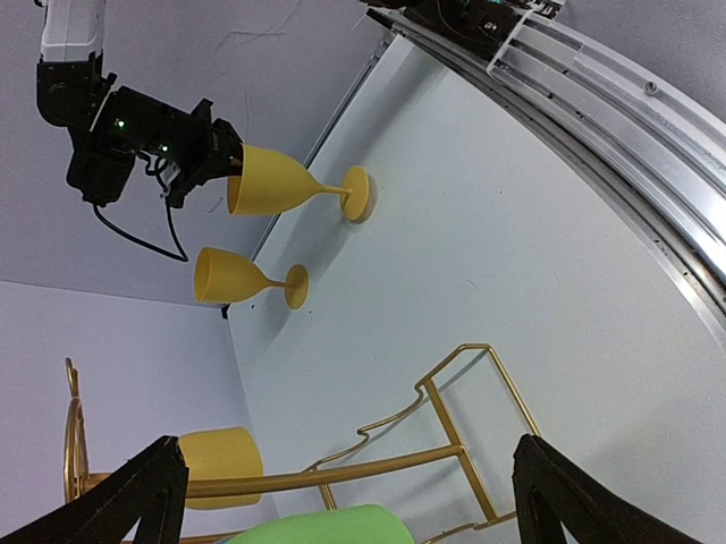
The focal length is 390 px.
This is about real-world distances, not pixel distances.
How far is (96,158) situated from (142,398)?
0.518 m

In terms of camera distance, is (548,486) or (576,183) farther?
(576,183)

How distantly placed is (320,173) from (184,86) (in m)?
0.271

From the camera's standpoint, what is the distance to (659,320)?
8.87 inches

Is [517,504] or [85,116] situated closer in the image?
[517,504]

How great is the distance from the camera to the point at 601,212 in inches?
10.80

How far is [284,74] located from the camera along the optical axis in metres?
0.578

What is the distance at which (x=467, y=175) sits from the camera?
0.395 m

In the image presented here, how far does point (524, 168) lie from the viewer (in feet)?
1.117

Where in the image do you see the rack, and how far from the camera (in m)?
(374, 466), 0.242 m

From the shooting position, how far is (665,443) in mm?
201

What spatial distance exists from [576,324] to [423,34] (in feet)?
1.388

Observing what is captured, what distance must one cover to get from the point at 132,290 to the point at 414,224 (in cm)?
67.4

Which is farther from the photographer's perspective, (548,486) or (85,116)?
(85,116)

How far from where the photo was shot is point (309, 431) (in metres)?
0.560

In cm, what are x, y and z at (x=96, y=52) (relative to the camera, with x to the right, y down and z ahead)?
(-23.5, -19.6, 26.4)

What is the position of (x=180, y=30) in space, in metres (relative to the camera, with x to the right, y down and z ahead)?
(-0.255, -0.351, 0.463)

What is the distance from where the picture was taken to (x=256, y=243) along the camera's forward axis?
0.818 meters
